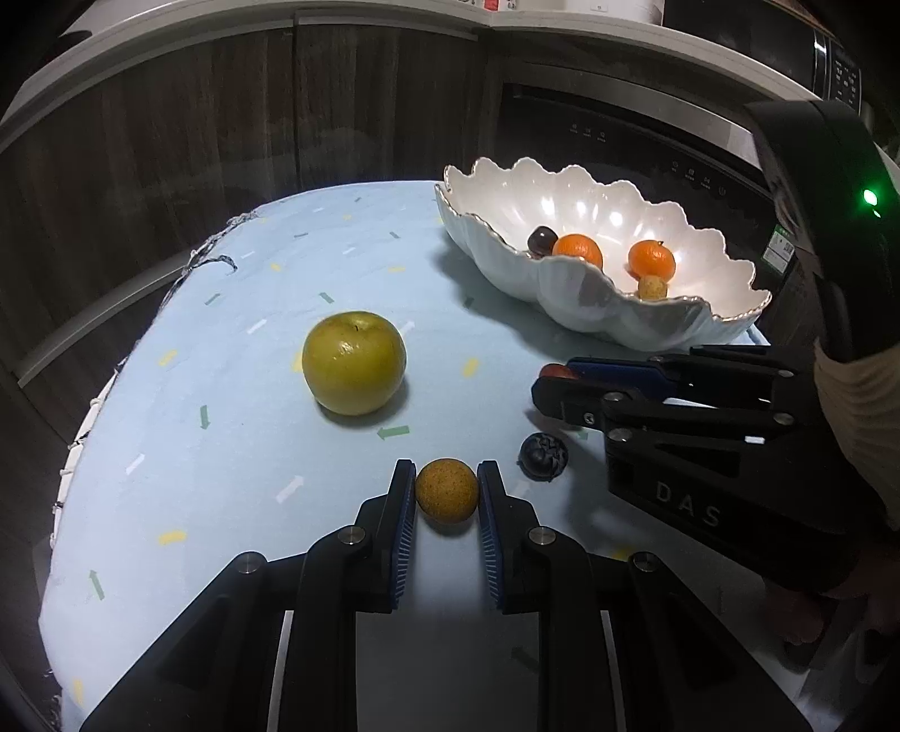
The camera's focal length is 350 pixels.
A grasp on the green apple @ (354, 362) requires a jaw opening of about 46 millimetres.
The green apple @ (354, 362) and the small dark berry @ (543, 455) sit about 87 millimetres from each other.
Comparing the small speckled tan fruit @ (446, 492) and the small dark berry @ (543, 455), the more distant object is the small dark berry.
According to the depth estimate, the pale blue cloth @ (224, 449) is 138 millimetres from the camera.
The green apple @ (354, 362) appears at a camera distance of 135 millimetres.
